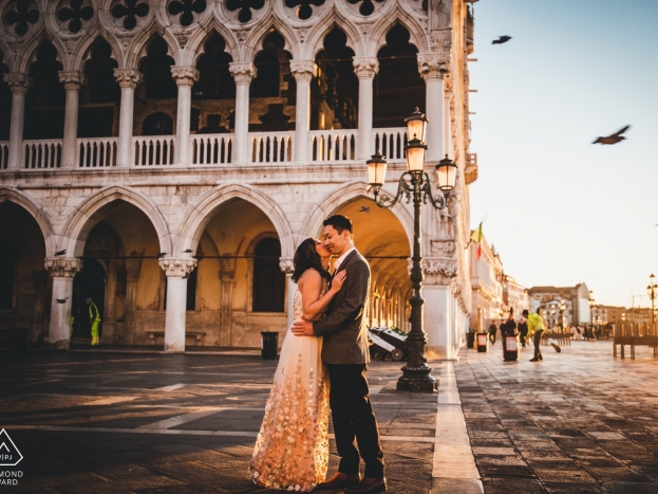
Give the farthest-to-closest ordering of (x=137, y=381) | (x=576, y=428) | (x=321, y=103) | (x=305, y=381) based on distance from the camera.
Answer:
(x=321, y=103) > (x=137, y=381) > (x=576, y=428) > (x=305, y=381)

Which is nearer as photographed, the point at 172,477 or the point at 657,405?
the point at 172,477

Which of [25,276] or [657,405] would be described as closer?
[657,405]

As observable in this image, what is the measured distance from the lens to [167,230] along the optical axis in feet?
66.2

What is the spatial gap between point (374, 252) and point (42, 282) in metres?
13.1

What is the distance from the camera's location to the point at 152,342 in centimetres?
2443

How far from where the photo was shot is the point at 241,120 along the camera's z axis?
801 inches

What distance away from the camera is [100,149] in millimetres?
22522

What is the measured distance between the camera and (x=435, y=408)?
343 inches

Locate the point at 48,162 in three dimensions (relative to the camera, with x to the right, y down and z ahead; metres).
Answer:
(-9.22, -2.77, 21.58)

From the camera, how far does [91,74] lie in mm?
24183

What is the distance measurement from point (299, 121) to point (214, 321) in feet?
28.0

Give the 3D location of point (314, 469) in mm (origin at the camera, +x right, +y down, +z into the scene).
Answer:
(-102, 1532, 4499)

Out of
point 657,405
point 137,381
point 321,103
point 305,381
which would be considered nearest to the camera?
point 305,381

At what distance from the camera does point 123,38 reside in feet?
69.1

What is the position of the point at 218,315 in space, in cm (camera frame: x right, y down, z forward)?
(-410, 254, 2419)

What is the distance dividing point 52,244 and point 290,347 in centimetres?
1839

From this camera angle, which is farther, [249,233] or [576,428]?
[249,233]

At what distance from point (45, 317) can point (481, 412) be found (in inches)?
825

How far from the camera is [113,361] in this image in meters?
17.0

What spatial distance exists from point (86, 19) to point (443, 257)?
46.0 ft

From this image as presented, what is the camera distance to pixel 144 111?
23794 mm

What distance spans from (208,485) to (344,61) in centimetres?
2140
